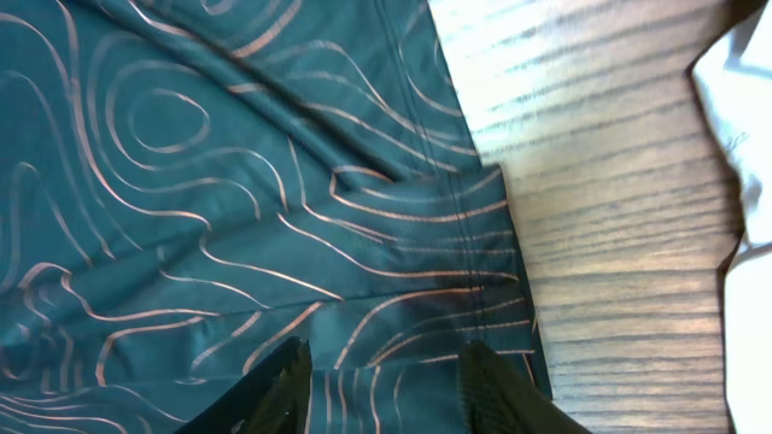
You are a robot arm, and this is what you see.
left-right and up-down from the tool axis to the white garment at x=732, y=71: Right by 0.11 metres, up by 0.06 metres.
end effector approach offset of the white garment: 0.06 metres.
